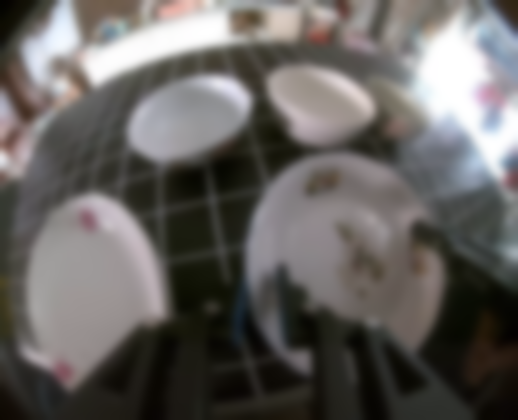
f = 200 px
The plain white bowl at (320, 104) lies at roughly 200 mm from the camera.
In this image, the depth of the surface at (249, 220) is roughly 166 mm.
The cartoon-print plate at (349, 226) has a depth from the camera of 163 mm.
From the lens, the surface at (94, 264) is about 130 mm away.
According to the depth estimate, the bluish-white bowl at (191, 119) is 180 mm from the camera.
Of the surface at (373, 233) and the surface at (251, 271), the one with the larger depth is the surface at (373, 233).
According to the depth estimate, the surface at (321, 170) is 154 mm from the camera.
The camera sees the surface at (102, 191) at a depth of 170 mm.
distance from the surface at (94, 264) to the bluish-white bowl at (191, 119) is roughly 173 mm
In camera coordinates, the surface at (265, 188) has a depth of 178 mm.
